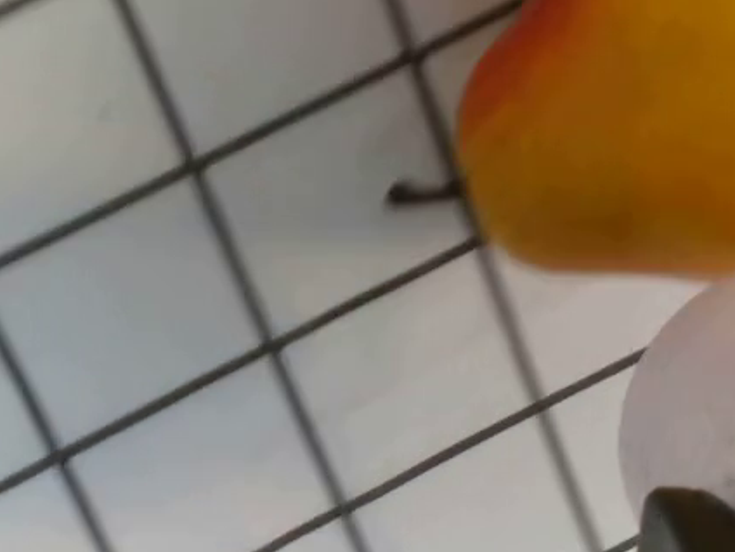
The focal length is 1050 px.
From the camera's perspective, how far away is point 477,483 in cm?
26.6

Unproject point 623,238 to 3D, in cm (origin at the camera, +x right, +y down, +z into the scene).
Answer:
(4.7, -0.7, 19.7)

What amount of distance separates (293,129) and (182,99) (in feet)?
0.086

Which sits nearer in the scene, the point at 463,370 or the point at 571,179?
the point at 571,179

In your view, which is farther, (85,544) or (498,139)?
(85,544)

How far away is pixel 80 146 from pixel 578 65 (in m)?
0.112

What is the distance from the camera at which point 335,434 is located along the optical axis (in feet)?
0.846

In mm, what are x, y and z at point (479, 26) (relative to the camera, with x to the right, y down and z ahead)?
(26, -58, 250)

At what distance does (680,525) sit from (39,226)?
6.86 inches

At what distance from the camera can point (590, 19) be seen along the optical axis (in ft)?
0.612

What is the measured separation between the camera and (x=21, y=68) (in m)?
0.232

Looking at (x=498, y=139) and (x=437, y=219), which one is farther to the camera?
(x=437, y=219)

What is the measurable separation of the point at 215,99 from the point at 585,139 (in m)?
0.089

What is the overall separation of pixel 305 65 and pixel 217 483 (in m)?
0.102

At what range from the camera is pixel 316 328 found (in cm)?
25.3

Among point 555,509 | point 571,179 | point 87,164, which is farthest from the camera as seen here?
point 555,509

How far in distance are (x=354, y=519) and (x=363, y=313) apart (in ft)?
0.172

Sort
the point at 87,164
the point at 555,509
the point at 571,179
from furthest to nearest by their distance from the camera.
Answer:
the point at 555,509 → the point at 87,164 → the point at 571,179

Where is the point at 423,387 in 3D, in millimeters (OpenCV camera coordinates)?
(14, 28, 260)

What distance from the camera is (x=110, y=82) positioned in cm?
23.6

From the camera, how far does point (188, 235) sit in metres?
0.244

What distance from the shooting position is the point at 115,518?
0.251 metres

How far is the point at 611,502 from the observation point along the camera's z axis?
0.273m
